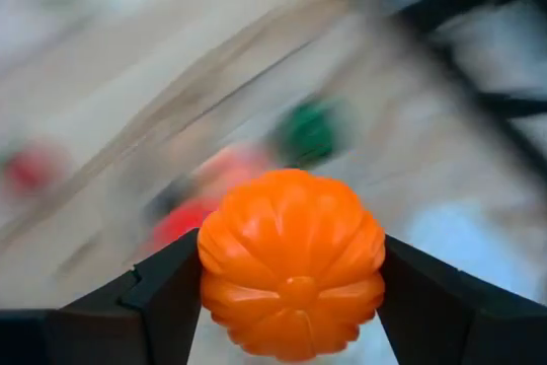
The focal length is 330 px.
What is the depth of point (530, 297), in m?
0.365
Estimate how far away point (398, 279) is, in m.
0.083
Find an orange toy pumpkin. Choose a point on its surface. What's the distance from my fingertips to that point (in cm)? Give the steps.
Where the fingertips would meet: at (284, 242), depth ≈ 11.0 cm
Orange toy pumpkin: at (293, 265), depth ≈ 7.6 cm
Ahead = object depth − fingertip depth = 7.6 − 11.0 = -3.4 cm
Right of the fingertips ≈ -0.1 cm
Down from the fingertips ≈ -0.1 cm
Total distance = √(ahead² + right² + down²) = √((-3.4)² + (-0.1)² + (-0.1)²) = 3.4 cm
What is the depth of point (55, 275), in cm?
22.4
